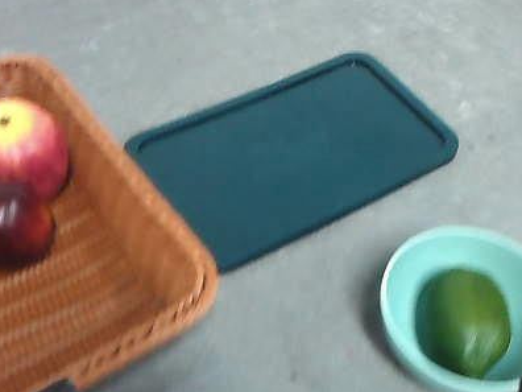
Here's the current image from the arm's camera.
est. distance the avocado at [462, 308] to the tray at [127, 277] (millimetres): 237
the tray at [127, 277] distance from viewpoint (millimetres): 436
width (the avocado) (millimetres): 66
